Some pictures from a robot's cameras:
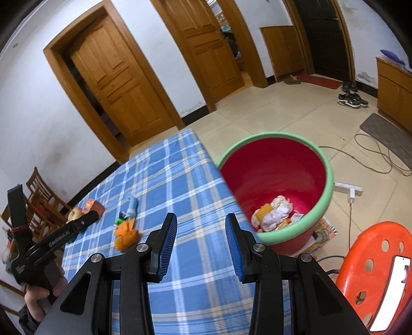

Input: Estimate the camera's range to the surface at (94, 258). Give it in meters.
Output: 0.06
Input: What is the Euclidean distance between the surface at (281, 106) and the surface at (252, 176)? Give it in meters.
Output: 1.41
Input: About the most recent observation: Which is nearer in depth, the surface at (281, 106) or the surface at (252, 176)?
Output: surface at (252, 176)
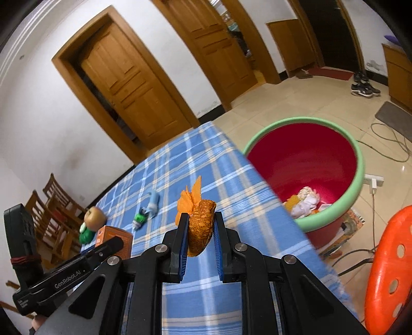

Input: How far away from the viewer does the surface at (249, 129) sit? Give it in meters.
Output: 1.36
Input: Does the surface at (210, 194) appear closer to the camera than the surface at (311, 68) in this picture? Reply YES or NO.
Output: YES
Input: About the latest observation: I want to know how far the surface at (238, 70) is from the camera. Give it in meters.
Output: 1.93
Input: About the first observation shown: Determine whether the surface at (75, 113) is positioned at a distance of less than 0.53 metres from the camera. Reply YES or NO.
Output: NO
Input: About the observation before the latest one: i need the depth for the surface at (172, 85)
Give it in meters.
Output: 1.57
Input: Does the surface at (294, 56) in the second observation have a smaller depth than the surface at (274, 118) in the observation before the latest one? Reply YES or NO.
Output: NO
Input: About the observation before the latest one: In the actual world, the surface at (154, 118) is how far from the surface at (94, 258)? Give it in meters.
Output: 2.15
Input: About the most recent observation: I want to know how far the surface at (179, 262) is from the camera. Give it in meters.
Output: 0.07
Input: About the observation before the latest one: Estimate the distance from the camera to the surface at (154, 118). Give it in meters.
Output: 1.97
